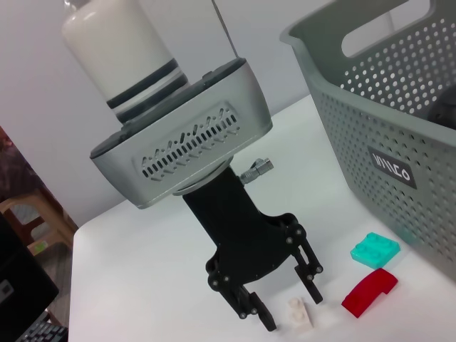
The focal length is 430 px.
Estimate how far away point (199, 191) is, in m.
0.297
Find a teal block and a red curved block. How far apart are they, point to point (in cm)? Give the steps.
Teal block: pixel (375, 249), depth ~ 38.9 cm
Red curved block: pixel (368, 291), depth ~ 35.5 cm
Offset in the image plane ~ 3.3 cm
Depth offset = 38.9 - 35.5 = 3.4 cm
Distance = sqrt(offset in the image plane**2 + depth offset**2) = sqrt(3.3**2 + 3.4**2) = 4.7 cm
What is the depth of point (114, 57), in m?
0.263
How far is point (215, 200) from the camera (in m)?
0.304
